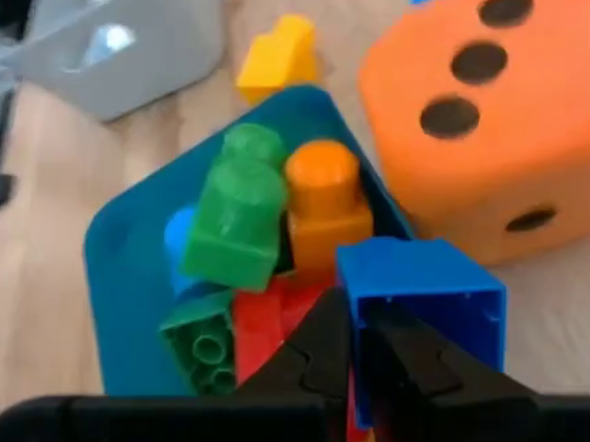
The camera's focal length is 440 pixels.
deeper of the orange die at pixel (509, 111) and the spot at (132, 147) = the spot at (132, 147)
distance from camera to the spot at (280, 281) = 15.6 cm
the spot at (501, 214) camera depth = 14.0 cm
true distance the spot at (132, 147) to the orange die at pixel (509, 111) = 26.5 cm
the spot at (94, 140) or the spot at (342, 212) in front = the spot at (342, 212)
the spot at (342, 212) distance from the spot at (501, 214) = 5.2 cm
